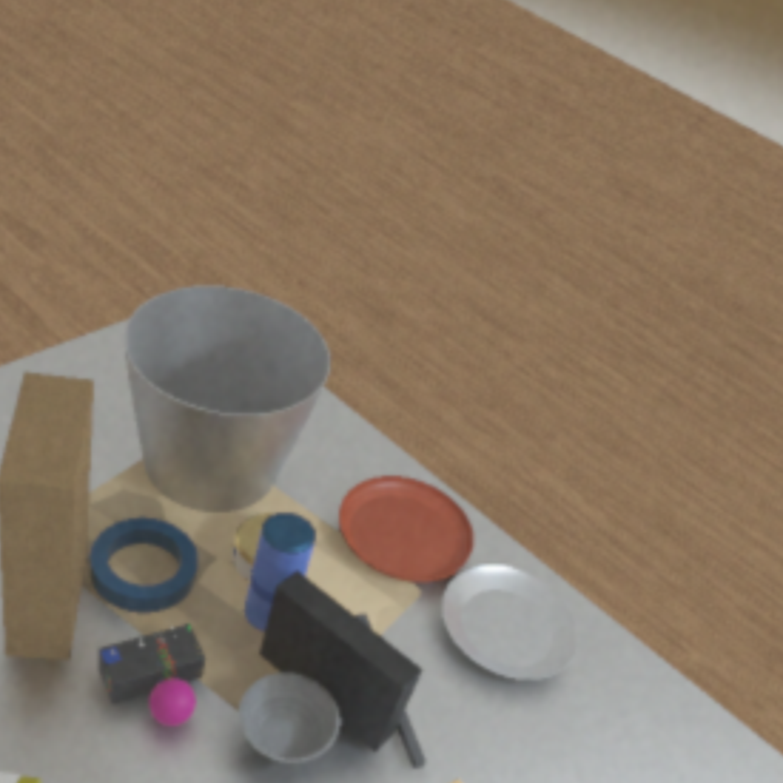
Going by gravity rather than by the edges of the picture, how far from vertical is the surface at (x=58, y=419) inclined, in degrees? Approximately 90 deg
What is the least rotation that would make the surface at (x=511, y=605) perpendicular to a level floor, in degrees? Approximately 88 deg
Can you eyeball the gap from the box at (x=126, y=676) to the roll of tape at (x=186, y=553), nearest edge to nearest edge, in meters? Approximately 0.046 m
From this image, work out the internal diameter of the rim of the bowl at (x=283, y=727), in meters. Approximately 0.087 m
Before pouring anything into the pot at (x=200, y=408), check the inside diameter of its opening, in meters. Approximately 0.216 m
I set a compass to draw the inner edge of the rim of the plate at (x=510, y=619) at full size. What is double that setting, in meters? Approximately 0.152 m
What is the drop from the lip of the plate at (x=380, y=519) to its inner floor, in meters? Approximately 0.017 m
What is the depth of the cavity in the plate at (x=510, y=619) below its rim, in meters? Approximately 0.013 m
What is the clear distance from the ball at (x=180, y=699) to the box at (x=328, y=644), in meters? Approximately 0.091 m
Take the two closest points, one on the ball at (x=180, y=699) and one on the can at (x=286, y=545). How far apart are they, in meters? Approximately 0.111 m
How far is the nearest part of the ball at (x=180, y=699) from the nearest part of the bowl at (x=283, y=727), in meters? Approximately 0.043 m
